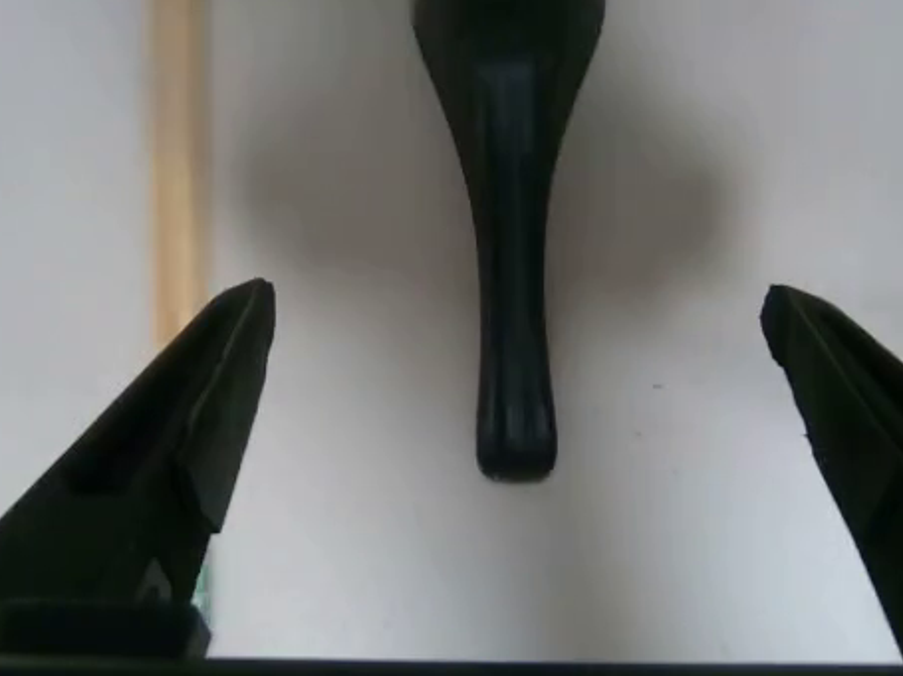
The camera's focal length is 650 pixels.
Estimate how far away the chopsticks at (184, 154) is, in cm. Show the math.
Physical size: about 1.7 cm
Opposite edges: (151, 155), (209, 154)
Size in pixels = sqrt((209 - 151)^2 + (155 - 154)^2) = 58 px
Depth = focal length * physical size / size in pixels = 650 * 1.7 / 58 = 19.1 cm
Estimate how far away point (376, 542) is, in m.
0.20
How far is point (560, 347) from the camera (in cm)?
18.7
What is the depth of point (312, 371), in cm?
19.3
